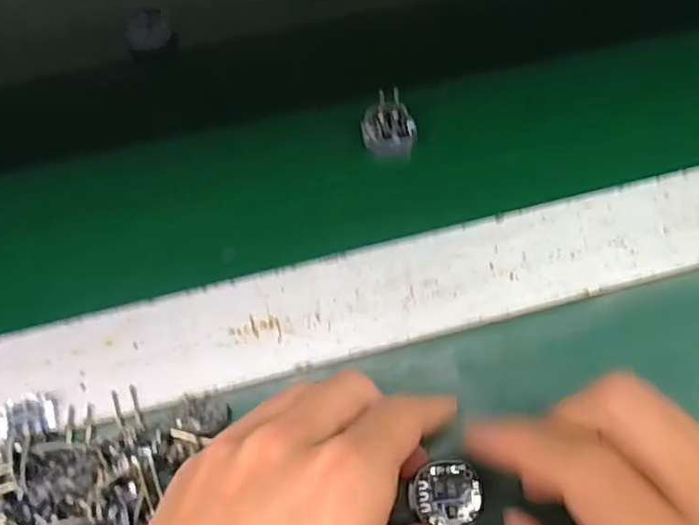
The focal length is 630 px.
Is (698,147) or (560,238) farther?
(698,147)

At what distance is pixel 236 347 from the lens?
0.294 meters

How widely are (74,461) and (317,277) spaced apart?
0.425 ft

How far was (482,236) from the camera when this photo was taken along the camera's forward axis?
1.013 feet

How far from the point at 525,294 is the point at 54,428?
21.9 centimetres

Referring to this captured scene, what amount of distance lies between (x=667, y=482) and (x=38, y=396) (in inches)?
9.91

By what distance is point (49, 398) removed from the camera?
285 mm

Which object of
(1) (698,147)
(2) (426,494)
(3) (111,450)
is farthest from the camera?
(1) (698,147)

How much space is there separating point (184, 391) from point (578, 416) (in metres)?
0.173

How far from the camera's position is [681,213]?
30.8 centimetres

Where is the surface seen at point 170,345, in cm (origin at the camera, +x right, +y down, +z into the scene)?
(-8.2, 3.8, 29.6)

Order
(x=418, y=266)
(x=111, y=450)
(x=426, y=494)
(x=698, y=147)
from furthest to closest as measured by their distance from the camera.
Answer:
(x=698, y=147)
(x=418, y=266)
(x=111, y=450)
(x=426, y=494)

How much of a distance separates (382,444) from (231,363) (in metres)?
0.117

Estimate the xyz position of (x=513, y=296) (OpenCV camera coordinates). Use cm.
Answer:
(7.9, 1.6, 29.7)

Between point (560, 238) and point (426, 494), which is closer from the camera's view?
point (426, 494)

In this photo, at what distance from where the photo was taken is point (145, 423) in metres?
0.283

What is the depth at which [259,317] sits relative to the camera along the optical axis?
0.980ft

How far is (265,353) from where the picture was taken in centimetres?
29.2

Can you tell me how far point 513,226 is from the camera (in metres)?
0.310

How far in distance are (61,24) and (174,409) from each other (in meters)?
0.505

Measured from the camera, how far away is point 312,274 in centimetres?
30.5

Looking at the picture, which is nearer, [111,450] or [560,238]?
[111,450]

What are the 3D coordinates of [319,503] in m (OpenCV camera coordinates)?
(-0.008, 0.065, 0.174)
